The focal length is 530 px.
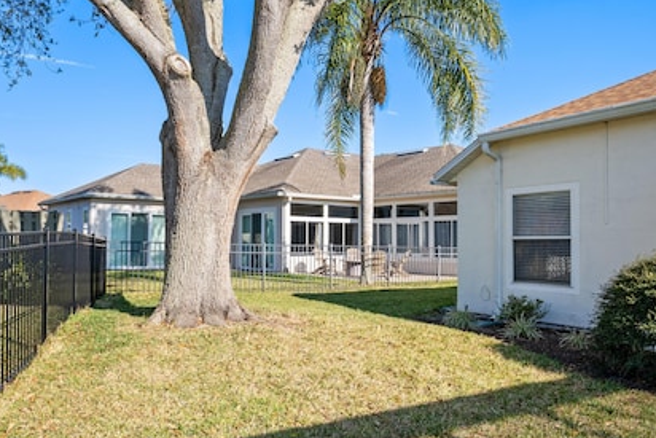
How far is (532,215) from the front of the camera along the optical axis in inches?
349

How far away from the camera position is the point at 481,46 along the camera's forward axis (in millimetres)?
14927

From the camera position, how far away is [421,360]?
6456 millimetres

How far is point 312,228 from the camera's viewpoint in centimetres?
2215

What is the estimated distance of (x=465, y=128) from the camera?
14.9 metres

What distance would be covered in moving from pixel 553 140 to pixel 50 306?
25.9 ft

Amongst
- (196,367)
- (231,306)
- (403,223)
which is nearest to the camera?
(196,367)

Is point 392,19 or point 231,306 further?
point 392,19

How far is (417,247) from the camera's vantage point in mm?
21438

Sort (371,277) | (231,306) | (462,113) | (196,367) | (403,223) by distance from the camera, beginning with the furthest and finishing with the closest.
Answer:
(403,223) → (371,277) → (462,113) → (231,306) → (196,367)

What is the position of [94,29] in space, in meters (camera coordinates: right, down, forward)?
(-4.93, -4.00, 11.34)

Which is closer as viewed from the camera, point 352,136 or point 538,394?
point 538,394

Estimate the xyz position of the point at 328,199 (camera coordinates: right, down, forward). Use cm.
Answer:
(3, -78, 2199)

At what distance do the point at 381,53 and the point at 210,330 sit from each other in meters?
11.6

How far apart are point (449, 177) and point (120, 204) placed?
1650 centimetres

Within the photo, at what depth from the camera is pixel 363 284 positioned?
1713 cm

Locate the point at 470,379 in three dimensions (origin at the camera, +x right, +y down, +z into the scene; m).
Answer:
(1.53, 1.73, 5.72)

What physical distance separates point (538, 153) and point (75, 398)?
748 centimetres

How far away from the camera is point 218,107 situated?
8.64m

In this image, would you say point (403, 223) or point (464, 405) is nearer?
point (464, 405)

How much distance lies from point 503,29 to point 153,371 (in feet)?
43.7

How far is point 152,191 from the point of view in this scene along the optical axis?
23.5 m

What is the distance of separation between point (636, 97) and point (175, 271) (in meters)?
7.05
